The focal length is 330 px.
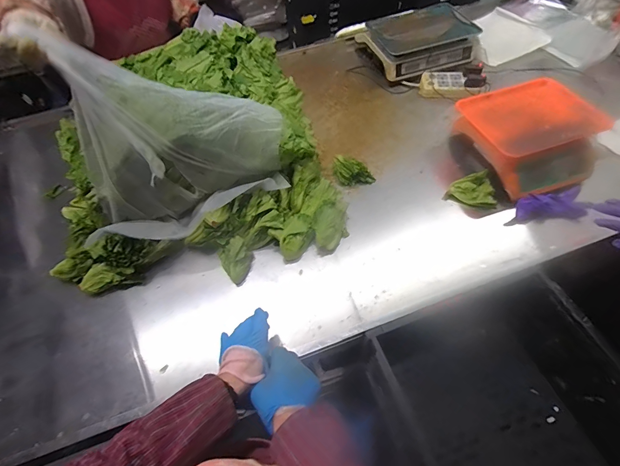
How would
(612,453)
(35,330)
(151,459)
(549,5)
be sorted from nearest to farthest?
(151,459) → (612,453) → (35,330) → (549,5)

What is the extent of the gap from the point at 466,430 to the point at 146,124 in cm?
96.8

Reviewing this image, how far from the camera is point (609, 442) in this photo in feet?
2.095

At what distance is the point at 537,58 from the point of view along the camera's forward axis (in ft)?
3.822

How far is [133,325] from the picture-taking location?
2.306 ft

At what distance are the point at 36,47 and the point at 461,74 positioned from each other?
1.132 metres

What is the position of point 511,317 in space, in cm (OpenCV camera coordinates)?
(46.0, 19.1, 74.3)

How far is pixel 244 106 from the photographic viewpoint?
2.144ft

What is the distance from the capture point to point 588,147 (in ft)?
2.515

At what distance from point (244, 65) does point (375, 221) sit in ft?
1.726

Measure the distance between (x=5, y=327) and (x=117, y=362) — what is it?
0.322 metres

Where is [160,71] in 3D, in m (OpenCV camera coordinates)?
(-0.361, -0.390, 0.786)

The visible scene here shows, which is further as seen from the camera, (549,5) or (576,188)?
(549,5)

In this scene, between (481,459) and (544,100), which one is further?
(544,100)

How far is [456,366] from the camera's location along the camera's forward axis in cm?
75.9

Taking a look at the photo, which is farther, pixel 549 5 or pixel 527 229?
pixel 549 5

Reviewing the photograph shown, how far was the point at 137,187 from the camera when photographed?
708 millimetres

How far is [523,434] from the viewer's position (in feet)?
2.257

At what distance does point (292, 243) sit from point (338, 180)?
0.839ft

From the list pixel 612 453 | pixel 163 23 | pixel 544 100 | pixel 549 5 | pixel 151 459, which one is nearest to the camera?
pixel 151 459

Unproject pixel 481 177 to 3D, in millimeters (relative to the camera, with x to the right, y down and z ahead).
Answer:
(425, -138, 808)

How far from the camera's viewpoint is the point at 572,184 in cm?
79.1

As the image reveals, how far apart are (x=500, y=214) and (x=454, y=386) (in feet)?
1.395
